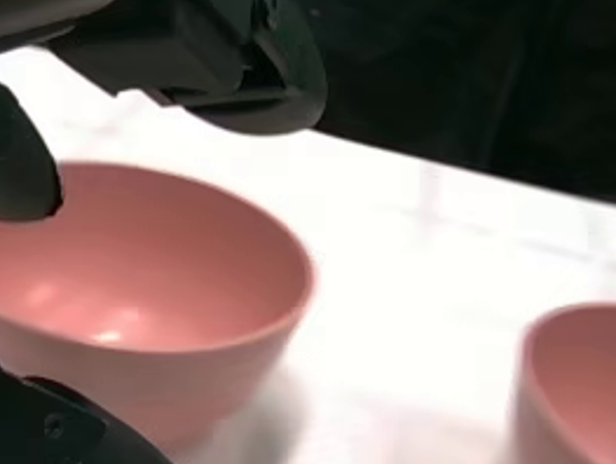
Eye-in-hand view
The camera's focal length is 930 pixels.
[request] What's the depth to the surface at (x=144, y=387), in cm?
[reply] About 23 cm
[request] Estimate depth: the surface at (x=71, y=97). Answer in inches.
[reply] About 20 in
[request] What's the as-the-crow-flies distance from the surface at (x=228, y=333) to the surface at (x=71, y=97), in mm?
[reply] About 244 mm
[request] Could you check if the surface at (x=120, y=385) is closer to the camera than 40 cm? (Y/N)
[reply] Y
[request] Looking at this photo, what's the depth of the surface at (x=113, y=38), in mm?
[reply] About 120 mm
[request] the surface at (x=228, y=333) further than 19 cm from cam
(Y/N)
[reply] Y
